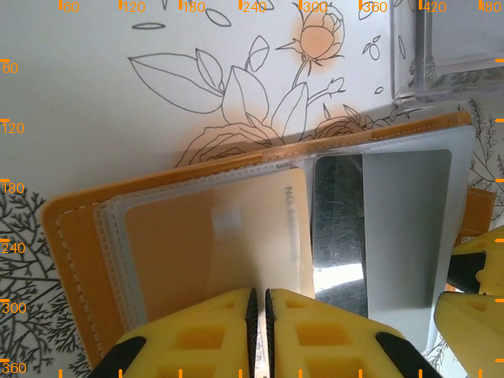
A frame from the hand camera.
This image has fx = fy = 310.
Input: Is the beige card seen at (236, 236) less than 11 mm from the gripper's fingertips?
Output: no
